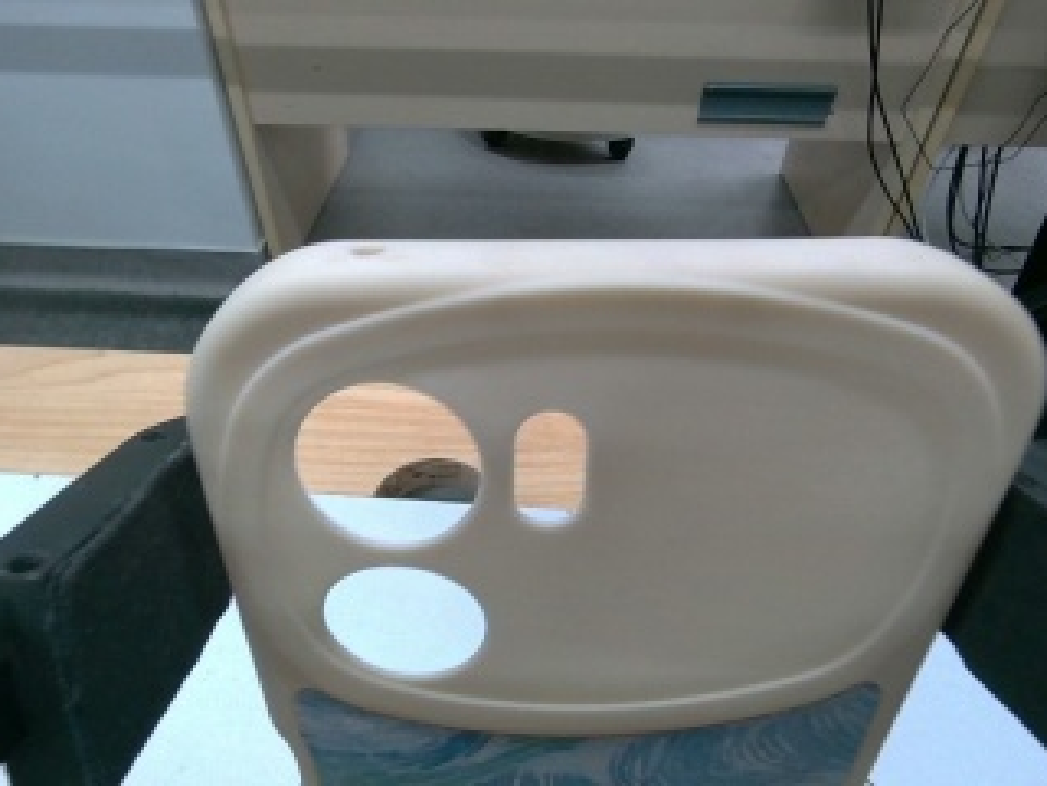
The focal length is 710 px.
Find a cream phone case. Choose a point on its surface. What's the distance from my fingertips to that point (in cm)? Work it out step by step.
Where the fingertips would meet: pixel (555, 433), depth ≈ 11.2 cm
Cream phone case: pixel (626, 492), depth ≈ 7.3 cm
Ahead = object depth - fingertip depth = 7.3 - 11.2 = -3.9 cm
Right of the fingertips ≈ 0.4 cm
Down from the fingertips ≈ 0.4 cm
Distance = √(ahead² + right² + down²) = √((-3.9)² + 0.4² + 0.4²) = 3.9 cm
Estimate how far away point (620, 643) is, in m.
0.081
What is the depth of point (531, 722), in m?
0.085
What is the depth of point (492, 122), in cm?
124.0
